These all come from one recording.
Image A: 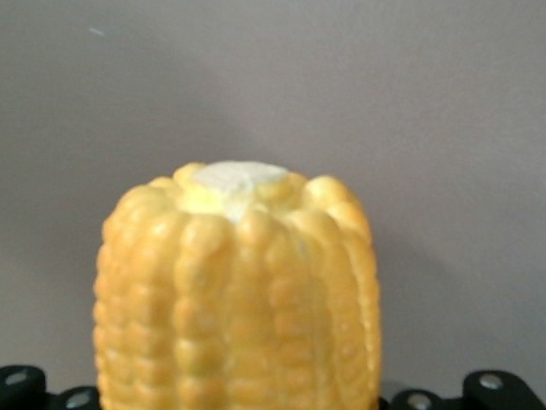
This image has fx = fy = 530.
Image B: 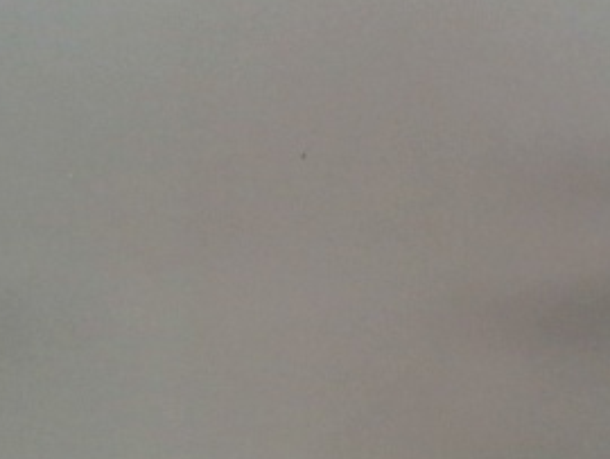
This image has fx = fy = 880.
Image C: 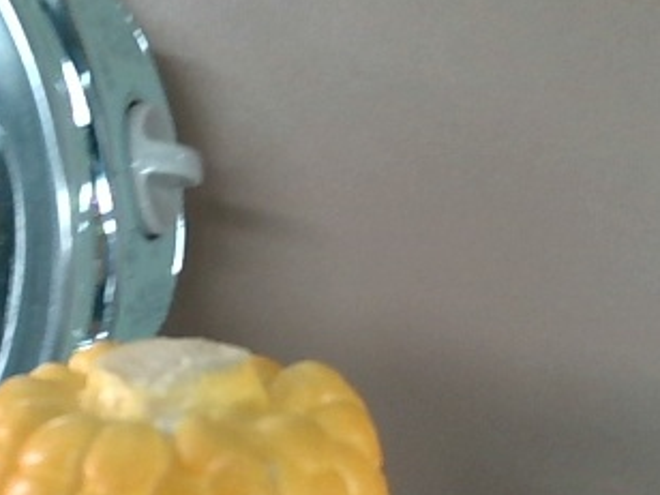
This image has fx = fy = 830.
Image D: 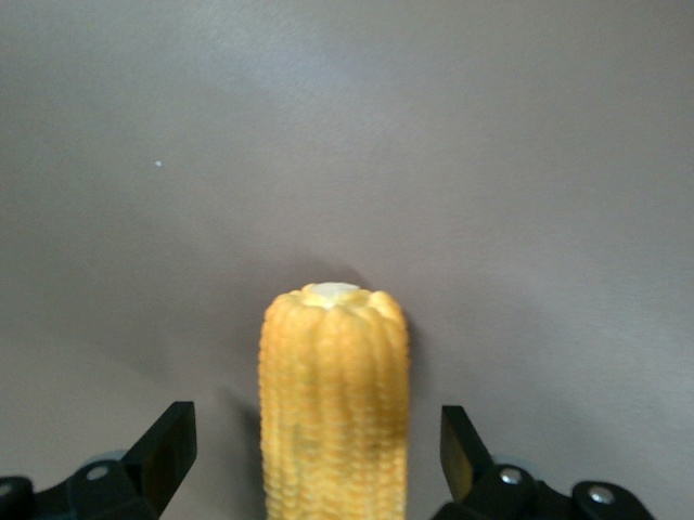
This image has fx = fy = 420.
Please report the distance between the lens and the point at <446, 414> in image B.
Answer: 60.4 centimeters
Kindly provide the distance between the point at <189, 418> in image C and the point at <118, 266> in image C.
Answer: 14.8 centimeters
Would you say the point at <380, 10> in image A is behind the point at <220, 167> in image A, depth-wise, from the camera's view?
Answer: Yes
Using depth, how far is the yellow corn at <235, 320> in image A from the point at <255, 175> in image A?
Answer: 2.7 centimeters
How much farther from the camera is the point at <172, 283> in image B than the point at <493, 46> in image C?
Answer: 25.9 centimeters
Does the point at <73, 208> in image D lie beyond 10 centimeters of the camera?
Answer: Yes
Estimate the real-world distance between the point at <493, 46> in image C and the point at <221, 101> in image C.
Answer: 10.6 centimeters
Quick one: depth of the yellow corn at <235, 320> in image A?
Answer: 8.4 centimeters
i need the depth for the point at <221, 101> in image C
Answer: 32.9 centimeters
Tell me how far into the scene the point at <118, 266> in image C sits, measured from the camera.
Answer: 22.5 centimeters
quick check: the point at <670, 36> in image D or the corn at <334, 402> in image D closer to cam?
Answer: The corn at <334, 402> in image D
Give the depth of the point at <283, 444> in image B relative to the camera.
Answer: 61.7 centimeters
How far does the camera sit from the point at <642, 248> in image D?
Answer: 15.8 centimeters
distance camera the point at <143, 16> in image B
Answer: 54.0 centimeters
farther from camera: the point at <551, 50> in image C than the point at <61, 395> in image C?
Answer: Yes
